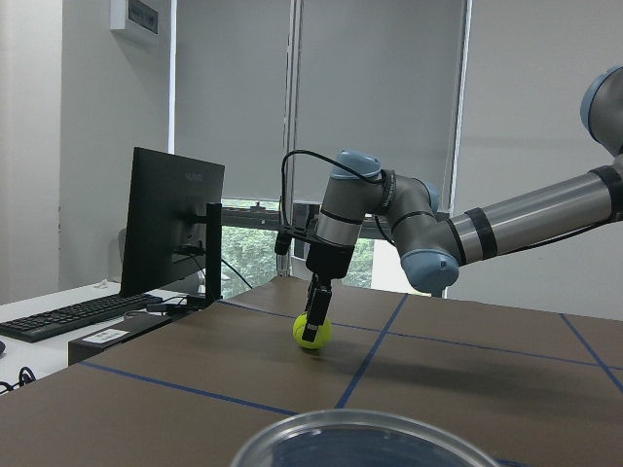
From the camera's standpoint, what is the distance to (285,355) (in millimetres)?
770

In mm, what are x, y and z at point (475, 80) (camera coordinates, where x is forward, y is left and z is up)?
(2275, -826, 783)

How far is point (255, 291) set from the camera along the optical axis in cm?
120.0

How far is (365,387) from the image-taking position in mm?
664

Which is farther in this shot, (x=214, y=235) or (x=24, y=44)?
(x=24, y=44)

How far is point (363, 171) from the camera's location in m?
0.71

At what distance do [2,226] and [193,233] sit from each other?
5.266 ft

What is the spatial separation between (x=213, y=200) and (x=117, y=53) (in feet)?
5.02

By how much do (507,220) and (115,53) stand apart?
7.668 feet

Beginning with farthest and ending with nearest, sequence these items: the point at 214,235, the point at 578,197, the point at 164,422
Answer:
the point at 214,235, the point at 578,197, the point at 164,422

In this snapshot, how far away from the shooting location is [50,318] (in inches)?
44.95

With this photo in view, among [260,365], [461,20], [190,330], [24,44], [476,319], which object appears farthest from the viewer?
[461,20]

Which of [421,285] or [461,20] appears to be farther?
[461,20]

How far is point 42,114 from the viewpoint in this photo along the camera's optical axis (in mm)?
2118

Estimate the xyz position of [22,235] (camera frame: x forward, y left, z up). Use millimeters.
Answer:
(2215, 1418, -2)

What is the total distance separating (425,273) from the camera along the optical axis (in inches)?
26.00

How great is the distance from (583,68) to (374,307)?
180.5 centimetres

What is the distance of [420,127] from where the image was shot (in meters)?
2.43

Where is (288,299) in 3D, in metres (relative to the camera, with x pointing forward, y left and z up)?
(1.143, 0.058, -0.161)

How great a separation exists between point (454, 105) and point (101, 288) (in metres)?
1.89

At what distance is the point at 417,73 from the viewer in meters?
2.40

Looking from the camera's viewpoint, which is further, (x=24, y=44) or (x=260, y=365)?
(x=24, y=44)

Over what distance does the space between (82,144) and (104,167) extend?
0.571 feet
